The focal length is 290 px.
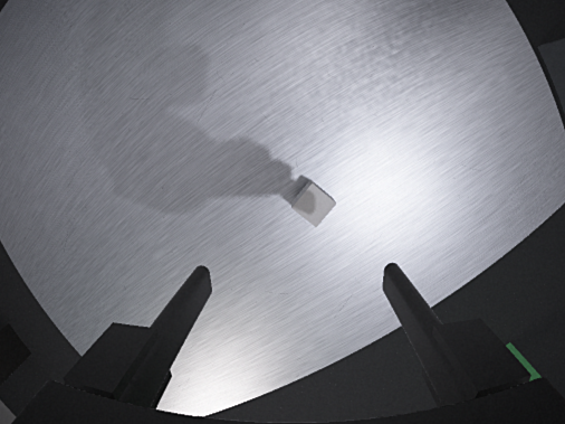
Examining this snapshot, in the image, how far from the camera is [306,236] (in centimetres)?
26.8

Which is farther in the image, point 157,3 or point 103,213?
point 103,213

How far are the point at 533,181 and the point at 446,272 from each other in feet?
0.491

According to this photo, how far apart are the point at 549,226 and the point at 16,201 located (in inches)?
78.35

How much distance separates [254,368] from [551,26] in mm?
1967

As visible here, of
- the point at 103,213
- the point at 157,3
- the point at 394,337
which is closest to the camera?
the point at 157,3

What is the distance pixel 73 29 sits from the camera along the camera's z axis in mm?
228

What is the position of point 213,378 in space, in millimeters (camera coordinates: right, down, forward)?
(-89, 205, 317)

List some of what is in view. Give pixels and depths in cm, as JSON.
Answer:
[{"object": "block", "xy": [313, 204], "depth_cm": 23.4}]

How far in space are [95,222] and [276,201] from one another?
20.1 cm

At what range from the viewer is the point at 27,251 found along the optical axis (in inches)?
11.52

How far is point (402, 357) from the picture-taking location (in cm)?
132.2

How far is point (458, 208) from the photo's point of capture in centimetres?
25.4

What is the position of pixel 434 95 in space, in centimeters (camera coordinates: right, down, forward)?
(13.9, -11.0, 23.1)

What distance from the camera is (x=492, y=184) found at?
0.807ft

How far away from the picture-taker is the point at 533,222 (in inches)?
9.90

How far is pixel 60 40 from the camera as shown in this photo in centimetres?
23.0
